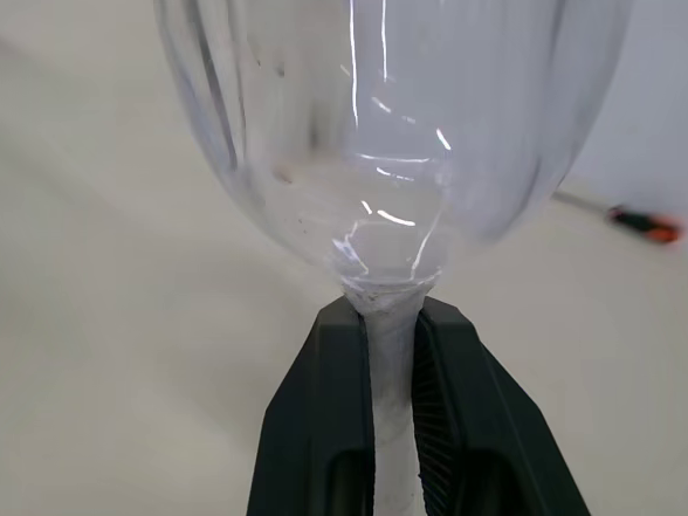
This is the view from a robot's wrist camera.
At what distance from the camera does point (322, 126) appear? Answer in meters.
Answer:
Its depth is about 0.091 m.
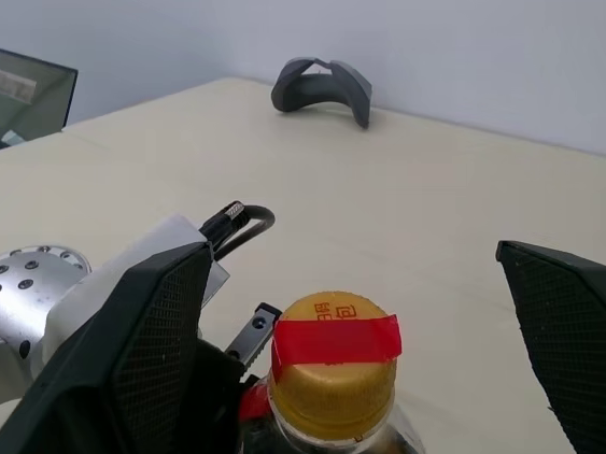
At what distance from the camera does point (296, 117) appear? Answer in meters.
Answer:
Its depth is about 0.679 m.
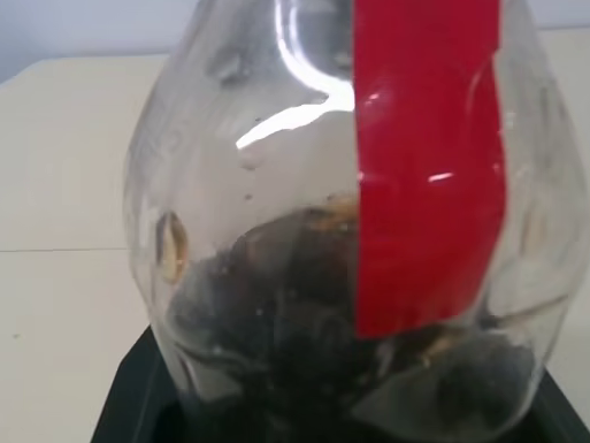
At what distance from the camera does point (142, 348) appear? Answer in meters.
Answer:
Its depth is about 0.070 m.
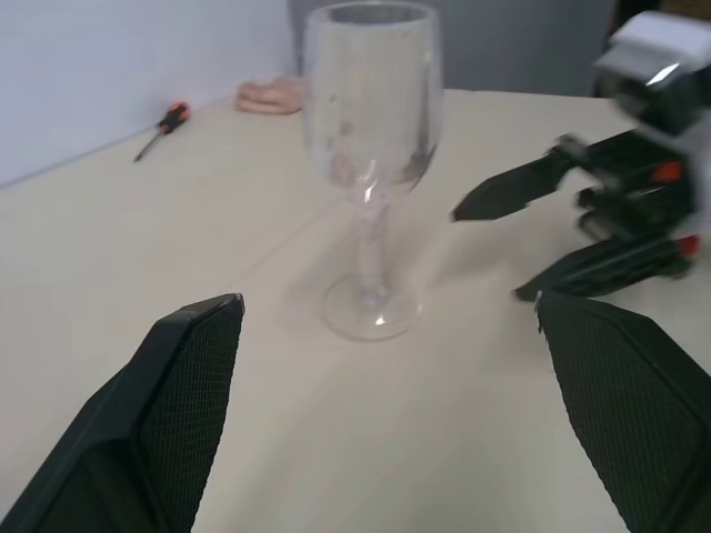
At what distance from the camera does point (158, 494) appear? Answer in meters.
Answer:
Its depth is about 0.061 m.
